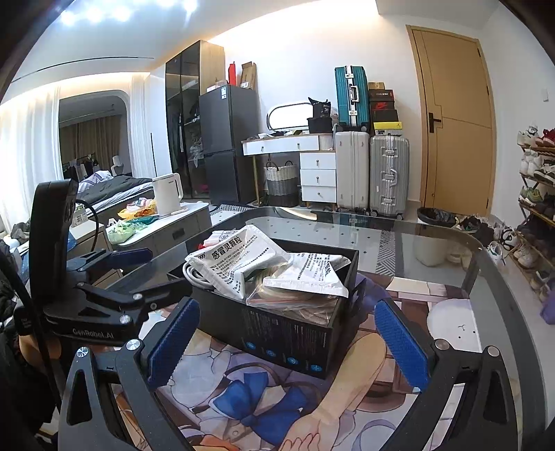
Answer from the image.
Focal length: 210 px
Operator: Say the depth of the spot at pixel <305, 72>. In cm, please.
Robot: 185.4 centimeters.
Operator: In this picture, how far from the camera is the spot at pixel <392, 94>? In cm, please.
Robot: 142.1 centimeters.
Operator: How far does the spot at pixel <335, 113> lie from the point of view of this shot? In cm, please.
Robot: 171.8 centimeters.
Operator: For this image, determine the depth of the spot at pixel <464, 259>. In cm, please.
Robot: 31.9 centimeters.
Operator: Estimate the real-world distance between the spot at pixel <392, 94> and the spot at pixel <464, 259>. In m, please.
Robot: 1.840 meters.
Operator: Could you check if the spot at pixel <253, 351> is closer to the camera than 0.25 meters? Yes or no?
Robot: Yes.
